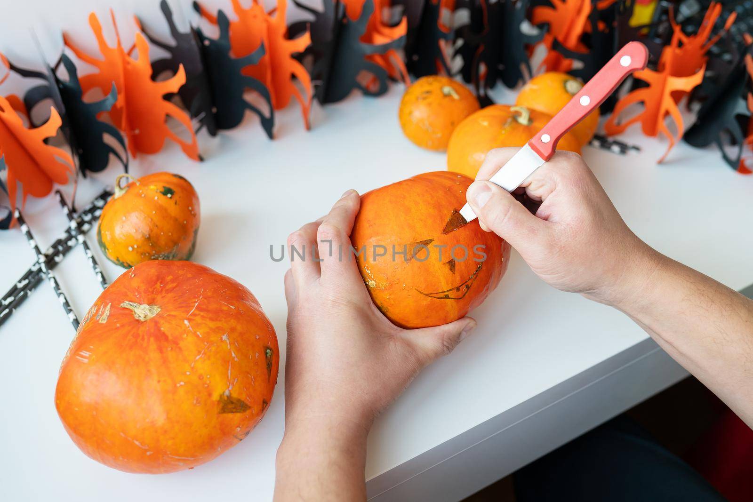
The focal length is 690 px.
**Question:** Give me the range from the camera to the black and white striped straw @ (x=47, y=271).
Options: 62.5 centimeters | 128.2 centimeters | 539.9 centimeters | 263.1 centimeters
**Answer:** 62.5 centimeters

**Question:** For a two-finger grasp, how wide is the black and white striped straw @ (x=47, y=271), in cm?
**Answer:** 0.6 centimeters

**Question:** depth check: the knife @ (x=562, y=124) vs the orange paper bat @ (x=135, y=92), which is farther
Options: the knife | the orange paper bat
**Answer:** the orange paper bat

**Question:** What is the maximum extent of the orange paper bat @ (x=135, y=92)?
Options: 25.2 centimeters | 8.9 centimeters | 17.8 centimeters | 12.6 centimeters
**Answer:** 17.8 centimeters

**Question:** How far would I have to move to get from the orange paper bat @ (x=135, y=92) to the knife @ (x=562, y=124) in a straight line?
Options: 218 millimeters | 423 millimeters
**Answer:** 423 millimeters

